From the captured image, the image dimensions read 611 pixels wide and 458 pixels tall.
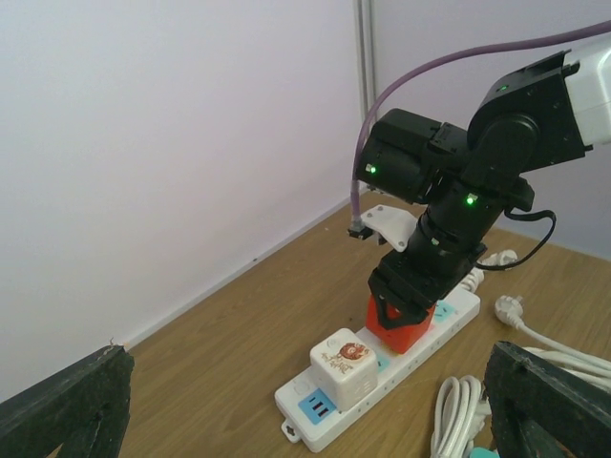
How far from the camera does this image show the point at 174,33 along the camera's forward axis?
20.13 inches

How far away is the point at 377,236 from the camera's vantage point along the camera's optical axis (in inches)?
16.09

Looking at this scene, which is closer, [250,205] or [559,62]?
[559,62]

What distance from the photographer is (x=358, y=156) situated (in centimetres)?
33.9

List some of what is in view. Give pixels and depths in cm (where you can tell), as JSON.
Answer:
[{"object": "red cube", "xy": [401, 329]}, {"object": "strip", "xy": [315, 420], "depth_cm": 40.5}]

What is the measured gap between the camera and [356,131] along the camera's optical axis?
0.847 meters

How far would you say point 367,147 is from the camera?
326 mm

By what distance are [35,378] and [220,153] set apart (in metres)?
0.427

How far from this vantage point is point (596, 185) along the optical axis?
0.596 meters

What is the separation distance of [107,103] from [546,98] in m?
0.483

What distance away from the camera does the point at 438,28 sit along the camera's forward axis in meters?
0.659

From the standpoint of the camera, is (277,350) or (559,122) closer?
(559,122)

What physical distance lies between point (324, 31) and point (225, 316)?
0.544m

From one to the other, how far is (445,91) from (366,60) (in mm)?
179

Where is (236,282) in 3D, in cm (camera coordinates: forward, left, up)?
(67.0, 12.1, -8.9)

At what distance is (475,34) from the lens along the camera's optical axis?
62.1 centimetres

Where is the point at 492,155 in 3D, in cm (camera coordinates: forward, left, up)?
(25.7, -13.0, 5.4)

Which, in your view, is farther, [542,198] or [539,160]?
[542,198]
